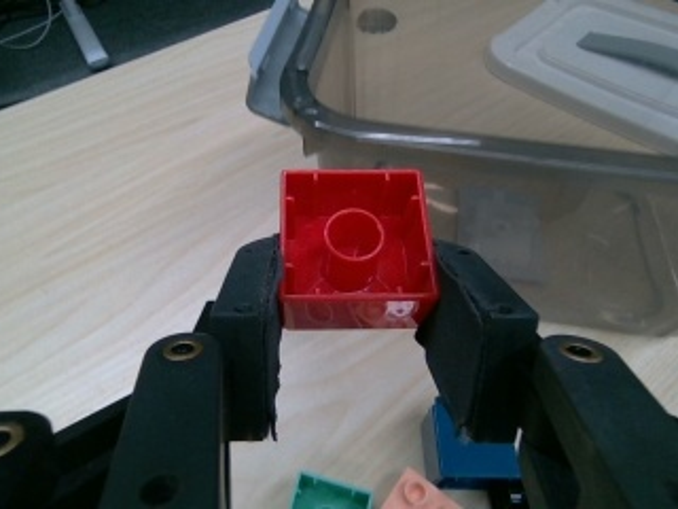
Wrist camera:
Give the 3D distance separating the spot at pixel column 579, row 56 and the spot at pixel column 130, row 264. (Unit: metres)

Roughly 0.394 m.

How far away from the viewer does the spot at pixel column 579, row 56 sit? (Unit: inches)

Around 15.7 in.

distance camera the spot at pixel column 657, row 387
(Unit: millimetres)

239 mm from the camera.

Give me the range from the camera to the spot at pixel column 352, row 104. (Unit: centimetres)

About 29.1 cm.

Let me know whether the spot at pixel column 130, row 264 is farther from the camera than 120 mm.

Yes.

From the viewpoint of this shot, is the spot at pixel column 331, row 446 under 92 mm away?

No.

